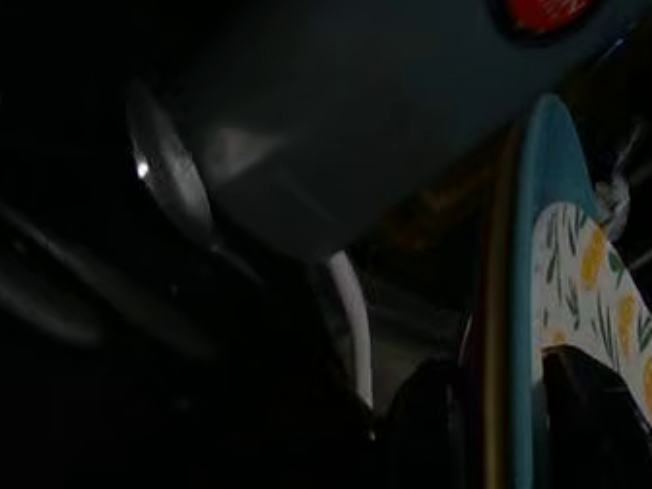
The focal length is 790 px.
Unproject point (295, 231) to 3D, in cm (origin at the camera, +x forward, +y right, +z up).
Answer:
(34.5, -1.2, 0.6)

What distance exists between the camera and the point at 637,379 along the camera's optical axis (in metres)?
0.195

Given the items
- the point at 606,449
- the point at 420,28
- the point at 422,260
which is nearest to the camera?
the point at 606,449

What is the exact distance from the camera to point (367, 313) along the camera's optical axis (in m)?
0.446

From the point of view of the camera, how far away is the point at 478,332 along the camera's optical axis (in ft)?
0.305

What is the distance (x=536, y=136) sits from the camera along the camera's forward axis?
0.400ft

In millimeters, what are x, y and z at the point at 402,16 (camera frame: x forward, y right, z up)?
(285, 28, 82)

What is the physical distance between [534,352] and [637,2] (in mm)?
244

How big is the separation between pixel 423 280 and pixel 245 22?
232mm

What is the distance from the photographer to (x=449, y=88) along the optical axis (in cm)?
30.0

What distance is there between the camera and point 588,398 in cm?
8.4

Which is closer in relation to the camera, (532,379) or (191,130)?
(532,379)

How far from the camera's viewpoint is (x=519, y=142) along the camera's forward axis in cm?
12.0

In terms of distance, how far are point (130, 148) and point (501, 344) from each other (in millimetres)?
241

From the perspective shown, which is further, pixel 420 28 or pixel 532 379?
pixel 420 28

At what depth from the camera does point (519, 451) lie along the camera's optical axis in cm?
7.9

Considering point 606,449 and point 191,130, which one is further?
point 191,130

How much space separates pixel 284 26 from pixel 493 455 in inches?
10.17

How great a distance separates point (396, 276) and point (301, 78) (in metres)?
0.203

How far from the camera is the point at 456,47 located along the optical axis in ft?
0.949

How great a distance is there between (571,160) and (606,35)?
0.535ft

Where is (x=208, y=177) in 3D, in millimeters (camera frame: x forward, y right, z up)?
(329, -46, 27)

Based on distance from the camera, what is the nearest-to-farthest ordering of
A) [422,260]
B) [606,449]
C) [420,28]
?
1. [606,449]
2. [420,28]
3. [422,260]
